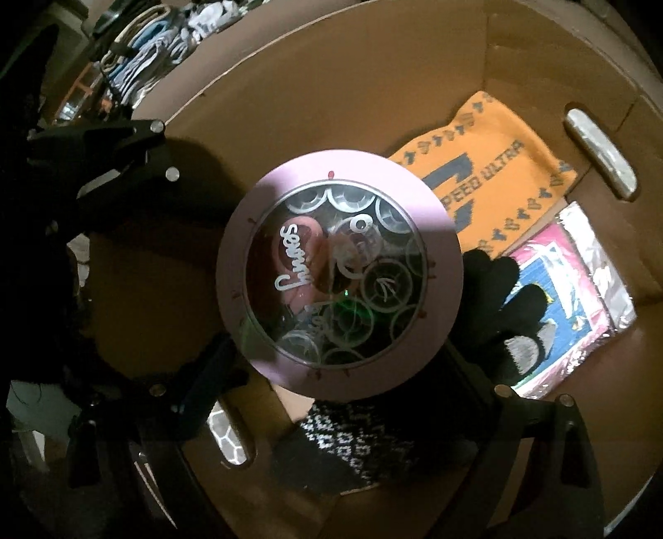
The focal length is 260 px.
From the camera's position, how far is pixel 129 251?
13.7 cm

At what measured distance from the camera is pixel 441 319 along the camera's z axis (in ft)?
0.32

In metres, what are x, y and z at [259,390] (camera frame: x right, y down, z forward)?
(-0.059, 0.103, 0.192)

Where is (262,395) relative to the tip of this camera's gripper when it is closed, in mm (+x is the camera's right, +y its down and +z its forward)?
(-57, 71, 62)

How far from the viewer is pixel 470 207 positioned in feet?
0.58

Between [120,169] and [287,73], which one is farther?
[287,73]

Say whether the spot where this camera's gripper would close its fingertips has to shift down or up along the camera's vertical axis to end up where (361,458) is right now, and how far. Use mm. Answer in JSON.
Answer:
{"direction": "down", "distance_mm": 95}

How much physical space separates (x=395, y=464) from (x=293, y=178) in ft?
0.62

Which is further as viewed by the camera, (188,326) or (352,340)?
(188,326)

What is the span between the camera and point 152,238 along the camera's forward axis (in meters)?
0.15

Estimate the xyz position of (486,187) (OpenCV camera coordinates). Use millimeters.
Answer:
(128, -65, 173)

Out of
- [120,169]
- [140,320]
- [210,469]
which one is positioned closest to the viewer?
[120,169]

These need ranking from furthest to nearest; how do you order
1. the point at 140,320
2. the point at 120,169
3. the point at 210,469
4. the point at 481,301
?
the point at 481,301 > the point at 140,320 > the point at 210,469 > the point at 120,169

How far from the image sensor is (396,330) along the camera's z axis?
0.331 ft

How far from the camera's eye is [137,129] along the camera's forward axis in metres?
0.08

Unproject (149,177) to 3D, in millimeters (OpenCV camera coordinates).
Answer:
(-80, -40, 88)

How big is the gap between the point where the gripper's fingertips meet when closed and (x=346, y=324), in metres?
0.03

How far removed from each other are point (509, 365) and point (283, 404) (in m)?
0.18

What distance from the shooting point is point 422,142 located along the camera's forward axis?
7.65 inches

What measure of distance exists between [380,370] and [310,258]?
0.187 feet

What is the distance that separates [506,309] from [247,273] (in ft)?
0.55

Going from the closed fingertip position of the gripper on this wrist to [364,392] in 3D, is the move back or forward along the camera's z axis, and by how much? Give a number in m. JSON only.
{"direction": "back", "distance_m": 0.028}

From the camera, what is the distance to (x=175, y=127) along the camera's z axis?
9.8 cm

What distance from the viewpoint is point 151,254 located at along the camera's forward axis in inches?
6.19

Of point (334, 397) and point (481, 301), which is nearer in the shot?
point (334, 397)

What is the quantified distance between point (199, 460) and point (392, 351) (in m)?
0.12

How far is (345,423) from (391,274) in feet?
0.36
